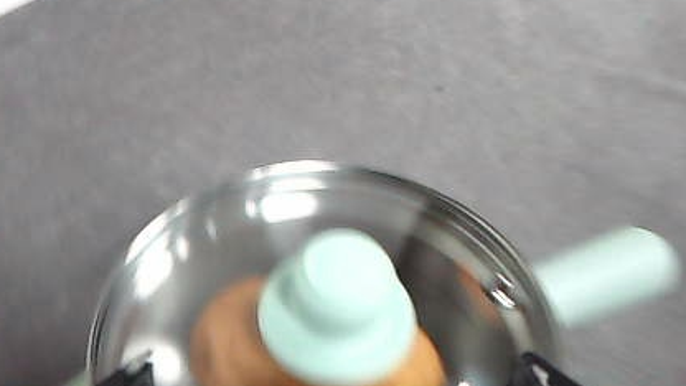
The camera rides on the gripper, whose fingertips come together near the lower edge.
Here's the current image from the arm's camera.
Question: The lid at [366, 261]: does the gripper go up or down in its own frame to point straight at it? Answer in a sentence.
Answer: In the gripper's frame, pointing straight at the lid at [366, 261] requires the gripper to move down.

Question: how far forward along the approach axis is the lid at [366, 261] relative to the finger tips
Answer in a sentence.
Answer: The approach depth from the fingertips to the lid at [366, 261] is about 96 millimetres.

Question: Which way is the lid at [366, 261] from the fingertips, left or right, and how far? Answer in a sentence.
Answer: The side offset from the fingertips to the lid at [366, 261] works out to 9 millimetres right.

